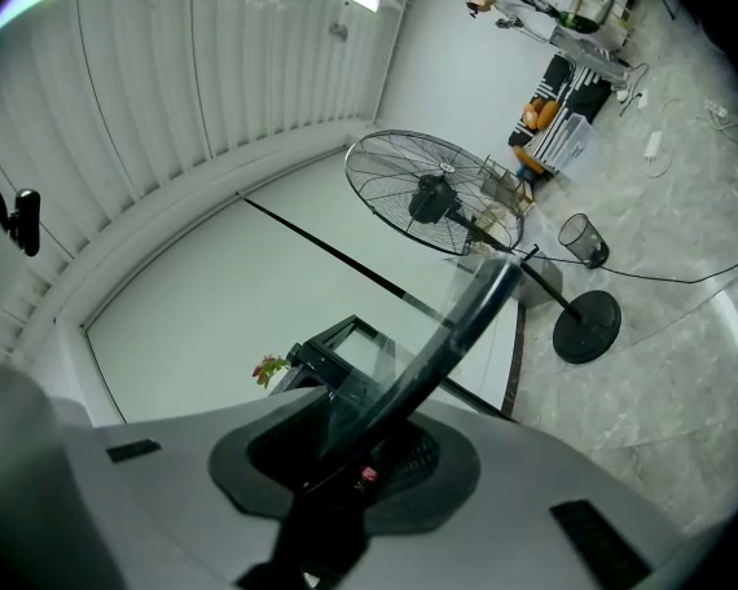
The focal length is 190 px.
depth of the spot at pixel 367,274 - 1.34 metres
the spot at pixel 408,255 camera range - 1.53 metres
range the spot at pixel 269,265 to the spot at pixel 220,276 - 0.34 metres
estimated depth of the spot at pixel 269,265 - 1.20 metres
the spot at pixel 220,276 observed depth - 1.08 metres
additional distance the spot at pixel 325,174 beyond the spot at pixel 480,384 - 0.96 metres
